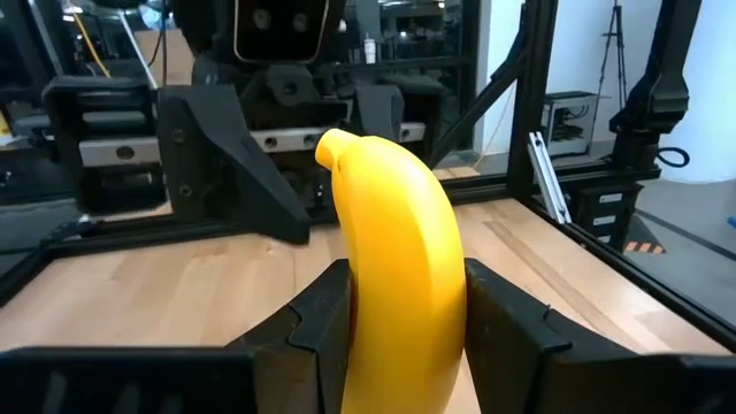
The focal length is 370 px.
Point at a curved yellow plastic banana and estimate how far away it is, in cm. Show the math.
Location: (395, 208)
Endpoints: (354, 274), (462, 263)
Size in the image = sqrt((462 - 354)^2 + (274 - 263)^2) = 109 px
True size ≈ 2.6 cm
Distance = focal length * true size / size in the image = 370 * 2.6 / 109 = 8.8 cm
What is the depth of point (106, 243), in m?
0.54
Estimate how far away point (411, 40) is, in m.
3.42
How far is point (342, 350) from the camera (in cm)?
8.1
